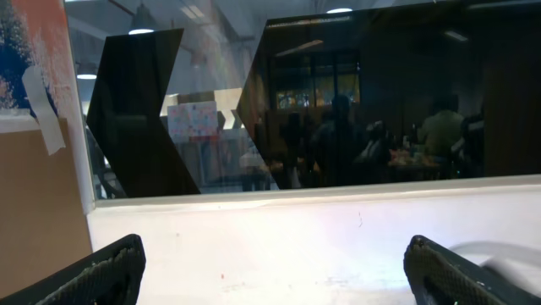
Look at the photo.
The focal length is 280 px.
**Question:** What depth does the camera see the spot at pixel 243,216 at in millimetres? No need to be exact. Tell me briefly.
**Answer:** The z-distance from the camera to the spot at pixel 243,216 is 686 mm.

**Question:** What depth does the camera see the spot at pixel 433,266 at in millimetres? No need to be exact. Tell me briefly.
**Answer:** The z-distance from the camera to the spot at pixel 433,266 is 80 mm.

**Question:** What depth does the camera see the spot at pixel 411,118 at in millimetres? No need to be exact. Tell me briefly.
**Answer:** The z-distance from the camera to the spot at pixel 411,118 is 666 mm.

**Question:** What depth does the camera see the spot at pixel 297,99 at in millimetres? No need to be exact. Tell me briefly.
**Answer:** The z-distance from the camera to the spot at pixel 297,99 is 685 mm.

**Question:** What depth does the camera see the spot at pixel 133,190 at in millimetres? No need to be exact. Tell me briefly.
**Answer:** The z-distance from the camera to the spot at pixel 133,190 is 748 mm.

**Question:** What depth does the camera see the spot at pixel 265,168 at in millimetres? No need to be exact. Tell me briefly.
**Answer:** The z-distance from the camera to the spot at pixel 265,168 is 715 mm.

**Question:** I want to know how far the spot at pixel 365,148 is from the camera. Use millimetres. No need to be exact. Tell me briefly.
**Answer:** Measured from the camera, the spot at pixel 365,148 is 686 mm away.

